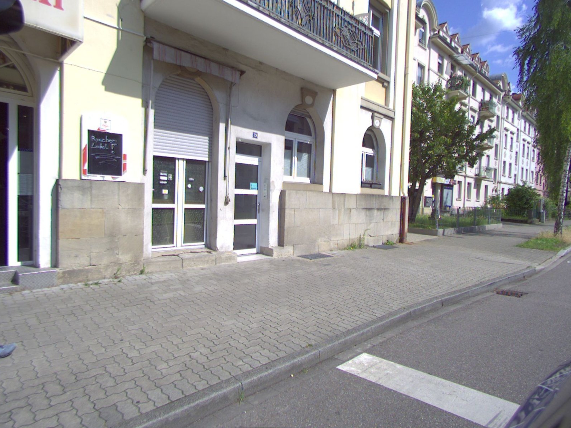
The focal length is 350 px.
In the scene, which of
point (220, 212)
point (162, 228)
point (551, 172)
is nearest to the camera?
point (162, 228)

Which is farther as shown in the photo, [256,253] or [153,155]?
[256,253]

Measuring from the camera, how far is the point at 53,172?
4842mm

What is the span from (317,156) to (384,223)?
3.54m

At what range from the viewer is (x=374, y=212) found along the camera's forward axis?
1096cm

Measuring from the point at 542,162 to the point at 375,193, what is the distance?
11341 mm

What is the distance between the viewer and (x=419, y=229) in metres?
15.7

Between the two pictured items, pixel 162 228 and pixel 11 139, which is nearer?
pixel 11 139

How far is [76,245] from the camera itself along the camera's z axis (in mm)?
4957

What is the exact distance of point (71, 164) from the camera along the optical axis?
4.94m

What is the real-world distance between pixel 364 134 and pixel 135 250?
8671mm

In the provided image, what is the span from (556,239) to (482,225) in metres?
4.39

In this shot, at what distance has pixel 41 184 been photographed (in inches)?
187

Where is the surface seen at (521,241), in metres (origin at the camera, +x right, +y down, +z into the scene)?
(9.02, 1.01, 14.17)

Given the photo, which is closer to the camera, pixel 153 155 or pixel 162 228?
pixel 153 155

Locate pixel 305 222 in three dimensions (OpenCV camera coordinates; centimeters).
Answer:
(47, 18, 865)

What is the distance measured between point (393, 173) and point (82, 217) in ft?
31.5

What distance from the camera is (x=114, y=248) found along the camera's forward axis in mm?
5355

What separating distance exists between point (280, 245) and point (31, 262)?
4.81 metres

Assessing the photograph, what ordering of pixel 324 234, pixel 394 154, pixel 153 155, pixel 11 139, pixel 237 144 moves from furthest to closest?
1. pixel 394 154
2. pixel 324 234
3. pixel 237 144
4. pixel 153 155
5. pixel 11 139

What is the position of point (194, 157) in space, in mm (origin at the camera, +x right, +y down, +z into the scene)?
(-1757, -1049, 6733)

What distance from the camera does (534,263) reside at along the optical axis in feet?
32.3

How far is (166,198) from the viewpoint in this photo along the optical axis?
6417 mm
